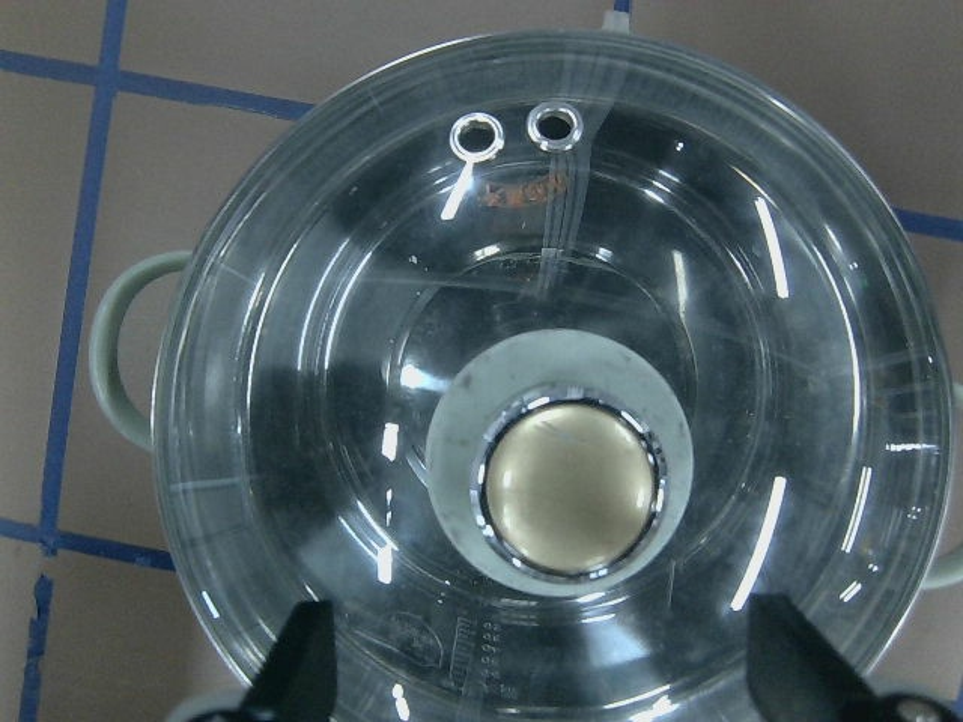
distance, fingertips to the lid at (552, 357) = 0.062 meters
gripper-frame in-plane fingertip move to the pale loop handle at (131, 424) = left 0.130 meters, up 0.030 meters
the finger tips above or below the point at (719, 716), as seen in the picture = above
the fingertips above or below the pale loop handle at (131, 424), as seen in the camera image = below
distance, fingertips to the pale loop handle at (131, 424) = 0.152 meters
